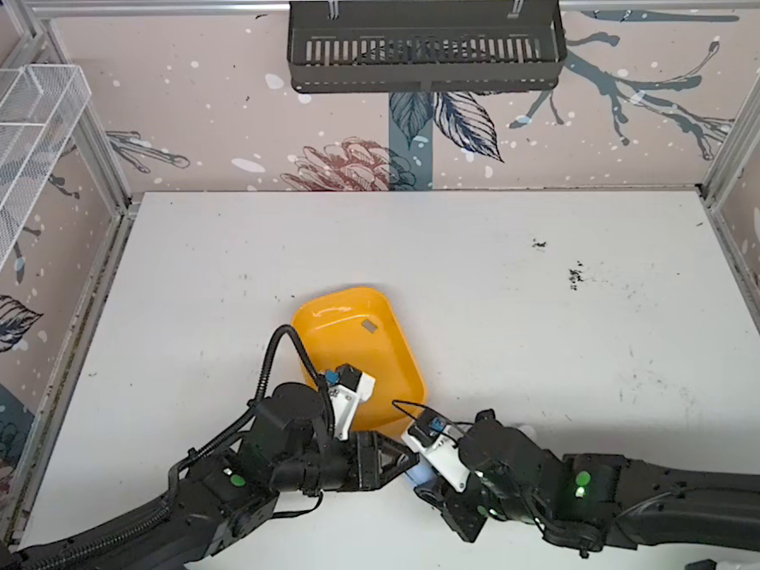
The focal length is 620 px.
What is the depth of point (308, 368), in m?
0.769
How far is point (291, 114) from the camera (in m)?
1.149
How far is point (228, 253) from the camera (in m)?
1.150
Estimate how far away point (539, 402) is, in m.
0.954
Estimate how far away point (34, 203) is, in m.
0.800
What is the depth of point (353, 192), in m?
1.265
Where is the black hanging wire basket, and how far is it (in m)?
(423, 46), 1.058 m
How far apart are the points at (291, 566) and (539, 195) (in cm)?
79.9
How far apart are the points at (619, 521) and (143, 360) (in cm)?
75.7
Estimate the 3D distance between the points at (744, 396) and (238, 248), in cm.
88.3
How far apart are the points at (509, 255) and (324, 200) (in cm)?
38.7
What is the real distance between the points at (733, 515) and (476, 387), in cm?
49.7
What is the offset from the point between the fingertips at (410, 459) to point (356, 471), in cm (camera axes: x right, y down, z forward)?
-6.5, -1.5, -8.4
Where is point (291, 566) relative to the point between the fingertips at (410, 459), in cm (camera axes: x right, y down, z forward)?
-15.7, 15.4, 3.6
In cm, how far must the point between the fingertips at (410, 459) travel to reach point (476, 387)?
22.4
